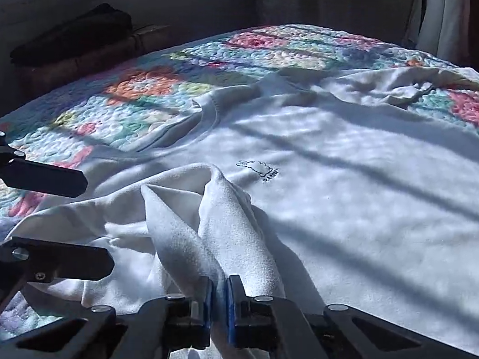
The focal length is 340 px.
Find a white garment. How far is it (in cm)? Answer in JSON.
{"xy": [385, 210], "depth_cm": 29.1}
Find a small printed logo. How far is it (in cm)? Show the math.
Position in the image: (263, 169)
Edge pixels: (240, 160), (274, 176)
Apparent size = √((274 - 240)² + (176 - 160)²) = 38 px
Actual size ≈ 4.2 cm
Depth = focal length × actual size / apparent size = 340 × 4.2 / 38 = 37.6 cm
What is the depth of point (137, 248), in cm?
26.5
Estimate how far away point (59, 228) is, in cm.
24.9
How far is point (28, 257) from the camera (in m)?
0.127
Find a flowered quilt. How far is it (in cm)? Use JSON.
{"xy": [117, 105], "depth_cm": 55.5}
